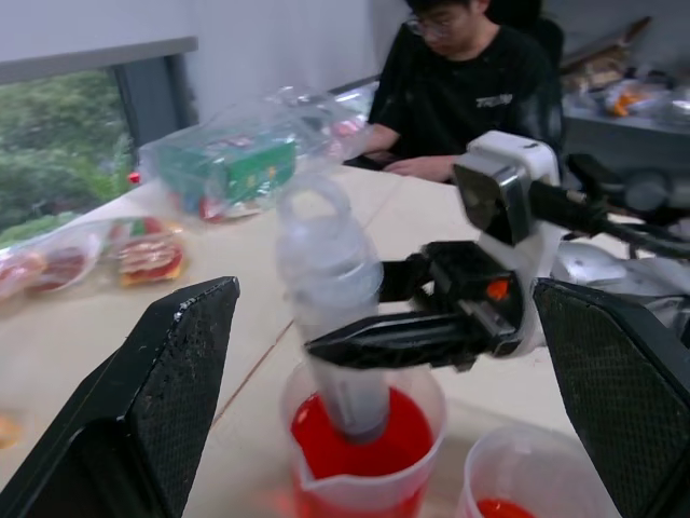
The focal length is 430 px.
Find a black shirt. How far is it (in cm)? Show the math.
Position in the image: (464, 85)
Edges: (380, 91), (560, 91)
Size in pixels = 560 − 380 = 180 px
Real size ≈ 44.7 cm
Distance = focal length × real size / size in pixels = 430 × 44.7 / 180 = 106.8 cm
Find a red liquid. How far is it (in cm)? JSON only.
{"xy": [357, 451], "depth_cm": 24.0}
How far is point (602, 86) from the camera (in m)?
1.373
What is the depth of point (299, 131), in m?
0.677
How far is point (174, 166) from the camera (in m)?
0.575
